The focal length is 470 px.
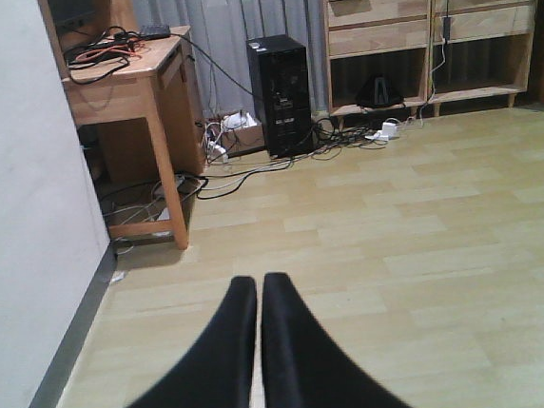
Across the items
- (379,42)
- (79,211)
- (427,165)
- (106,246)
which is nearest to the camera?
(79,211)

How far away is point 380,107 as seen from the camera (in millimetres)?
2862

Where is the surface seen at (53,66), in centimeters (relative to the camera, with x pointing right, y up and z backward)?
(-70.2, 44.4, -149.4)

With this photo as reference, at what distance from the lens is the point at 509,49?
2980mm

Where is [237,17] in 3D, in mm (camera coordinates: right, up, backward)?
(-221, 1185, -2962)

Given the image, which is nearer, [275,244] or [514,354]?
[514,354]

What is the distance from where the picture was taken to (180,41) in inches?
87.51

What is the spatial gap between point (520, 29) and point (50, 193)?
8.599 ft

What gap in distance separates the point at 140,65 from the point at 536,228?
5.119ft

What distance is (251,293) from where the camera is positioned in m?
0.110

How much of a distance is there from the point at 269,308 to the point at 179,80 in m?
2.393

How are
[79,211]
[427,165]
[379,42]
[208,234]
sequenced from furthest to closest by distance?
[379,42], [427,165], [208,234], [79,211]

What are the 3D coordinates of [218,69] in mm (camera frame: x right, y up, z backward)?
(-357, 890, -3092)

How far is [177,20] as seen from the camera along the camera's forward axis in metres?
2.963

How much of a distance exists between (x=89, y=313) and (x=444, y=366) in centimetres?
100.5

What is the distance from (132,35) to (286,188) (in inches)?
38.89

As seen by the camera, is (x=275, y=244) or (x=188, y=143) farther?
(x=188, y=143)

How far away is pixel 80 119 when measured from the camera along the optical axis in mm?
1645

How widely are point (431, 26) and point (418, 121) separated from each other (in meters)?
0.555

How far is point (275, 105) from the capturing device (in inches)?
98.73

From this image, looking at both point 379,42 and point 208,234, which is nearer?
point 208,234

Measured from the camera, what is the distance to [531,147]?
7.878 ft

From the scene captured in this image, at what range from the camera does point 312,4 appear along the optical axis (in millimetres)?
2954
